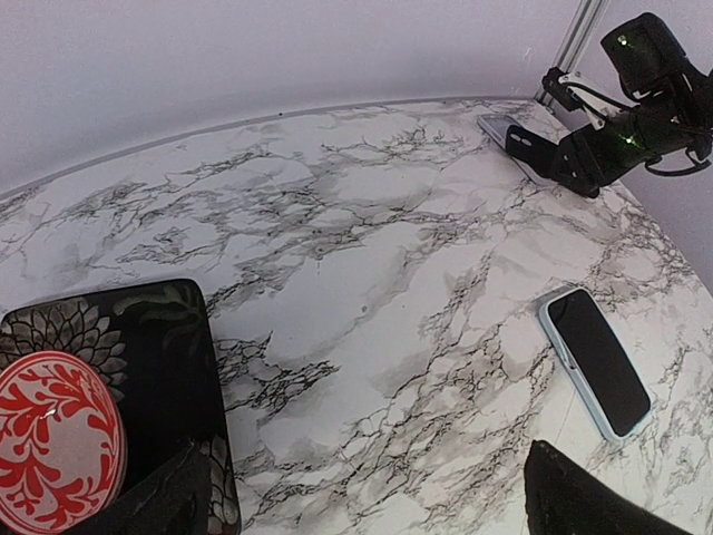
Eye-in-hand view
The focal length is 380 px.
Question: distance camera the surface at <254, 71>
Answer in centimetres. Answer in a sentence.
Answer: The camera is separated from the surface at <254, 71> by 40.6 cm.

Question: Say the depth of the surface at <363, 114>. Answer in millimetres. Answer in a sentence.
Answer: The range from the camera to the surface at <363, 114> is 473 mm.

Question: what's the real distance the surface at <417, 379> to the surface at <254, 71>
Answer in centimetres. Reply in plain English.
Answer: Straight-line distance, the surface at <417, 379> to the surface at <254, 71>: 39.5 cm.

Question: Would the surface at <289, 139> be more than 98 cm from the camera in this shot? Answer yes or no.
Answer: No.

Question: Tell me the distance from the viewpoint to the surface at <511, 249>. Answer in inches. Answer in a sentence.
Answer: From the viewpoint of this photo, the surface at <511, 249> is 14.8 in away.

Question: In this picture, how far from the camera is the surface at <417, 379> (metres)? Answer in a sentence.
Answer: The distance from the camera to the surface at <417, 379> is 0.279 m.

